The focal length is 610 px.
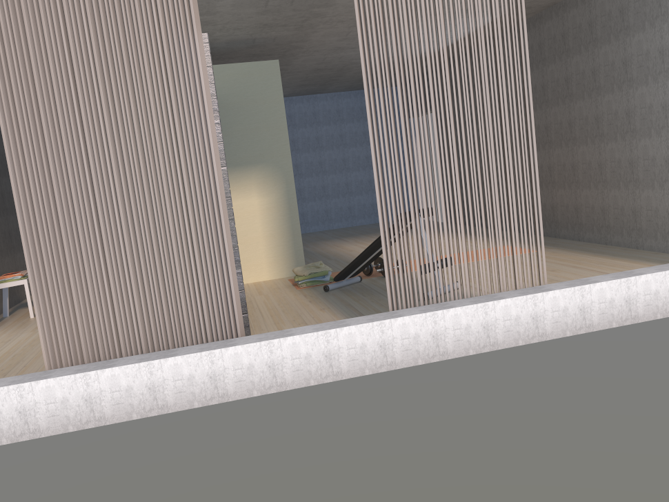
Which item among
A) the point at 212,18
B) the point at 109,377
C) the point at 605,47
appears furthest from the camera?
the point at 605,47

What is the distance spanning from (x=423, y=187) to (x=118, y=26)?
1.99 metres

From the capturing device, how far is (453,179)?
3.85 m

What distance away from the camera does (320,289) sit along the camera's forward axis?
20.5 ft

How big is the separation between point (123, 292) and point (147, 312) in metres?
0.18

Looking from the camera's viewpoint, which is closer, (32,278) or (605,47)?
(32,278)

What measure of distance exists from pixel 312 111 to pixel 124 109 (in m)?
9.25

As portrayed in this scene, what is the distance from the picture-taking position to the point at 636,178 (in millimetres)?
6150

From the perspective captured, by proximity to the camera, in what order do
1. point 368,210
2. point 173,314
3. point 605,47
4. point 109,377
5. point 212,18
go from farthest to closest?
point 368,210
point 605,47
point 212,18
point 173,314
point 109,377

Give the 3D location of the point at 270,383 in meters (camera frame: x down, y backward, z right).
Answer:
(0.76, -3.52, -0.37)

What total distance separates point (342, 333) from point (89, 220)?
1567 mm

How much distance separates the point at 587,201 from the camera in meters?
7.00

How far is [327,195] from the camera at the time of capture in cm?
1264

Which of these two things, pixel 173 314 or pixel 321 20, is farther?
pixel 321 20

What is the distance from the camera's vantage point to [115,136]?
3.40 meters

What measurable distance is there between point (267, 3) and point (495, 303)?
3564mm

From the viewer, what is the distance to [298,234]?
7.26m

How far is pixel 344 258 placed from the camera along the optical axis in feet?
27.2

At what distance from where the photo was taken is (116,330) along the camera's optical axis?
3523 millimetres

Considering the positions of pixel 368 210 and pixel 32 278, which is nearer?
pixel 32 278

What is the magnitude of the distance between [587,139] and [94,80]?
17.8 feet

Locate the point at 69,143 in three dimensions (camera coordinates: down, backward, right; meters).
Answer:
(-0.59, -3.36, -1.46)

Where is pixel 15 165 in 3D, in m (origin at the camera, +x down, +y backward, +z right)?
(-0.46, -3.31, -1.73)
